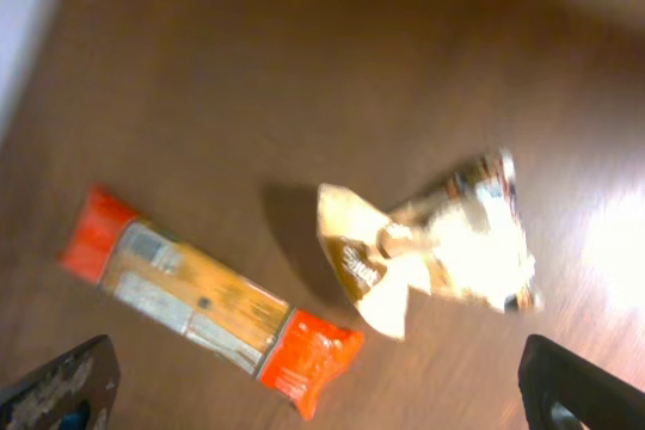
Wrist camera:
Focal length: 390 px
**Question:** How much do the fingers need to go left or right to get in line with the beige snack packet at column 443, row 249? In cm, please.
**Answer:** right 10.2 cm

**Question:** How far does the camera sit from the beige snack packet at column 443, row 249? In cm, please.
**Answer:** 33.1 cm

